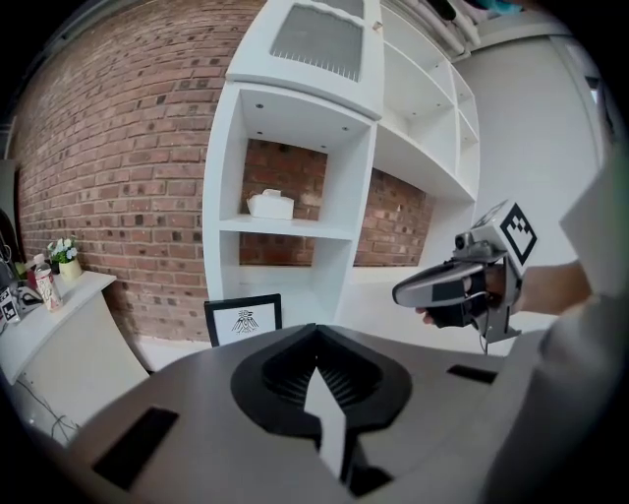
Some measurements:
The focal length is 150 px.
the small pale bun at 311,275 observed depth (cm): no small pale bun in view
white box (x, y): 270,205
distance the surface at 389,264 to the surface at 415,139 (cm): 69
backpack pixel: not in view
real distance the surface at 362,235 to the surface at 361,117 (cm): 54
